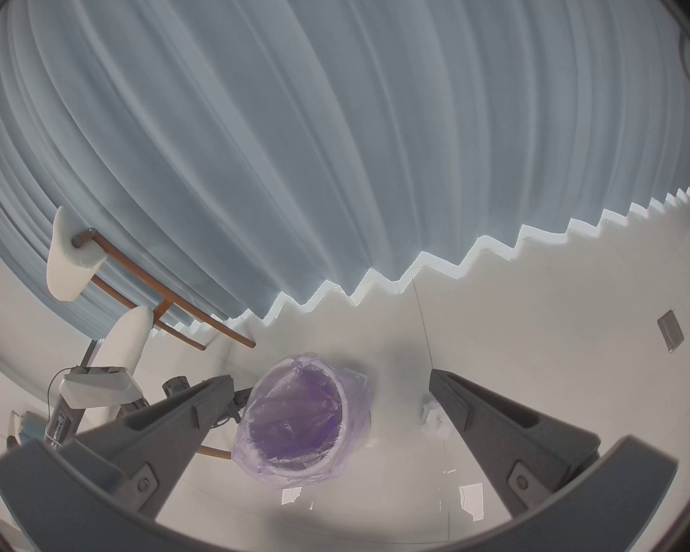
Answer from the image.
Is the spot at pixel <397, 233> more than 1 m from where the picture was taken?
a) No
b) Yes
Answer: a
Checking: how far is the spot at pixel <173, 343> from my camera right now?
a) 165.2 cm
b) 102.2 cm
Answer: b
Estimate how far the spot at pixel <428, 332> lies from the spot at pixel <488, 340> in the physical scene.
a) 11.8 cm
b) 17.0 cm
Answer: b
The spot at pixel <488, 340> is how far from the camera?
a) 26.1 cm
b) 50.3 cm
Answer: b
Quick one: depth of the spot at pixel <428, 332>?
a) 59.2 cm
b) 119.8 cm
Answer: a
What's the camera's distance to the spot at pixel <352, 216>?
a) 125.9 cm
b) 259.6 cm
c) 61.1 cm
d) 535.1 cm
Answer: c
